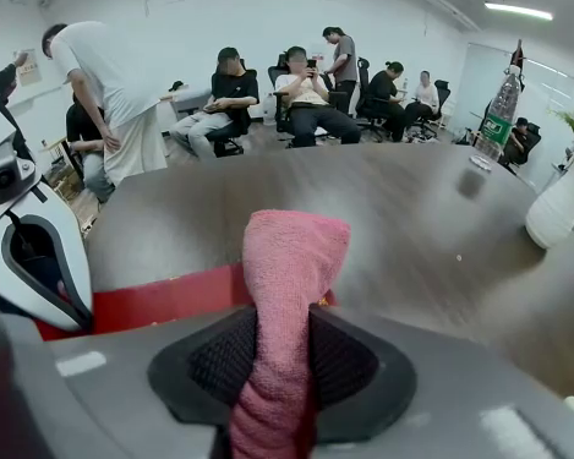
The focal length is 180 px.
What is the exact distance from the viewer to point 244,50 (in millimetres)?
1906

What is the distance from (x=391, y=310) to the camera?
0.156 m

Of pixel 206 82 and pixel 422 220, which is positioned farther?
pixel 206 82

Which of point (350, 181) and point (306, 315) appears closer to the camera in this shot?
point (306, 315)

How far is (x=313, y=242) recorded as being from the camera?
11.3cm

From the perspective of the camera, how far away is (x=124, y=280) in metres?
0.165

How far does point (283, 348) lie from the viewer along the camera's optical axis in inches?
3.84

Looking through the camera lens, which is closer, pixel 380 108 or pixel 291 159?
pixel 291 159

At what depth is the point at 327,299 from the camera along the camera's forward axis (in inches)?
5.07

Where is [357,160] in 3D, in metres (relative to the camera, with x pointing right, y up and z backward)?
(0.150, 0.143, -0.358)

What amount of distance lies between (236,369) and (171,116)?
327.4cm

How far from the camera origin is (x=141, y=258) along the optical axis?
7.36 inches

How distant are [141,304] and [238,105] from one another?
1.643m

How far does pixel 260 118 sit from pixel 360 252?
9.998 ft

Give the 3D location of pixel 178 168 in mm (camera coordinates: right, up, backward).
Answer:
(-227, 125, -337)

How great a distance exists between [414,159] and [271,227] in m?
0.449

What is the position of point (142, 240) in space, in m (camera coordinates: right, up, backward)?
(-0.190, -0.017, -0.206)

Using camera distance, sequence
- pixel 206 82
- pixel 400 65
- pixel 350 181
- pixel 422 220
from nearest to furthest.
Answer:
pixel 422 220 → pixel 350 181 → pixel 400 65 → pixel 206 82

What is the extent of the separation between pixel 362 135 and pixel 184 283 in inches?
114.53

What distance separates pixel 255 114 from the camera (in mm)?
2563

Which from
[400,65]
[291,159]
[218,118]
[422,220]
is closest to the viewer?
[422,220]

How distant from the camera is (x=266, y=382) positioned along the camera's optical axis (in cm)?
9.3

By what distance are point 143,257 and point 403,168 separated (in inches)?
18.92
